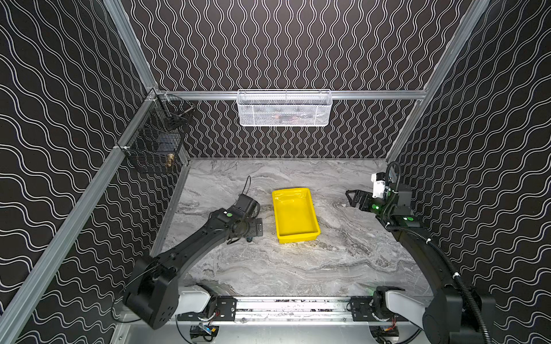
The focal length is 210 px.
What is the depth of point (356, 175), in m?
1.164
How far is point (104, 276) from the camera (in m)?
0.679
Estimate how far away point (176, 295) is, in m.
0.446
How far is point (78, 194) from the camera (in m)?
0.587
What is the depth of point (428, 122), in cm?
95.9
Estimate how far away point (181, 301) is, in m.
0.512
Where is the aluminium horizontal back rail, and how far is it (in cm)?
(160, 95), 92.8 cm
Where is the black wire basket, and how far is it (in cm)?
(156, 141), 93.5 cm
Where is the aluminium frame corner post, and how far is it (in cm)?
(460, 30), 76.2 cm
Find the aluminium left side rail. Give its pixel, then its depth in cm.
(104, 186), 63.6 cm
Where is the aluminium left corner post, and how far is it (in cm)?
(120, 19), 72.2 cm
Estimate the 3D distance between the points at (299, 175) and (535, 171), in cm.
81.3
